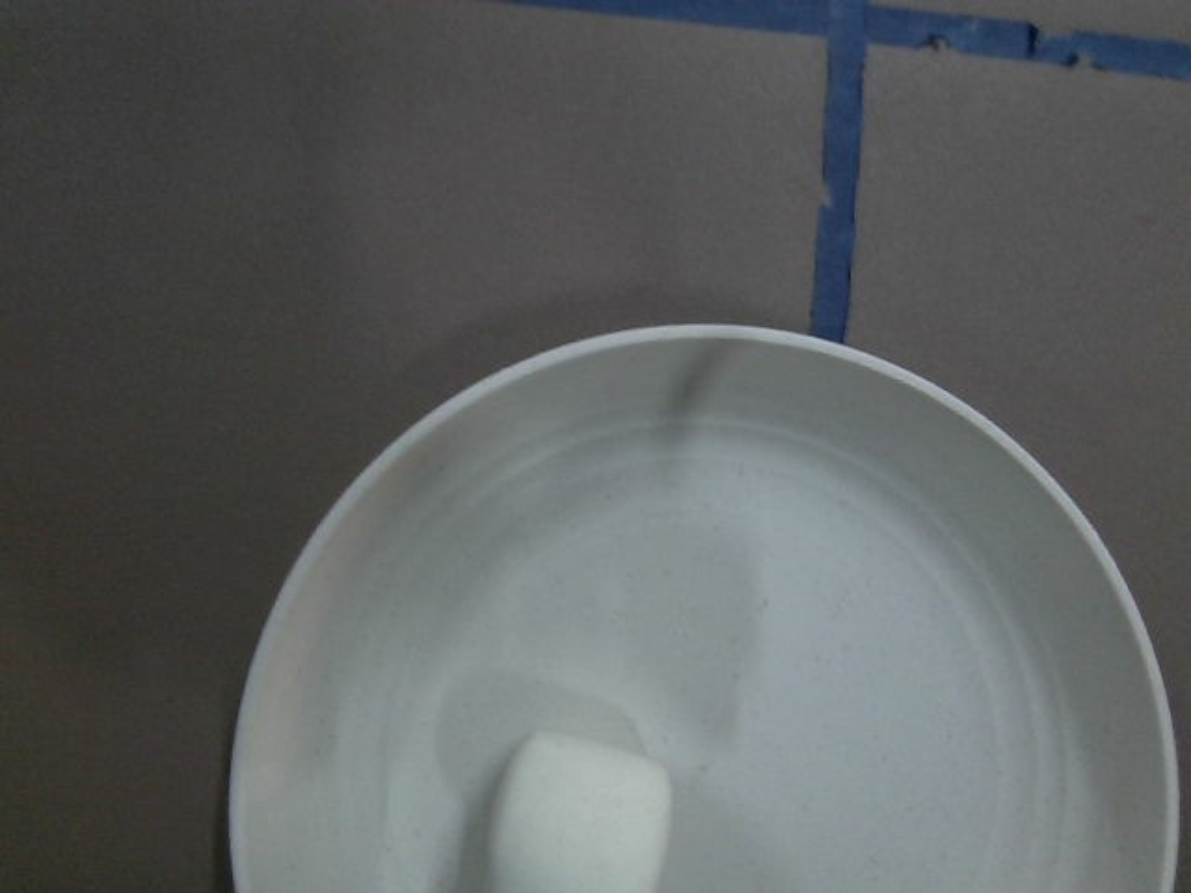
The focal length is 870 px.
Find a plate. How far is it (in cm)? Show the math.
Position in the image: (875, 559)
Endpoints: (274, 609), (1136, 609)
Apparent size = 1136 − 274 = 862 px
True size ≈ 20.2 cm
Depth = focal length × true size / apparent size = 870 × 20.2 / 862 = 20.4 cm
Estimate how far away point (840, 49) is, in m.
0.23
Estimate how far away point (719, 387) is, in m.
0.21
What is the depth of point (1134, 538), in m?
0.23
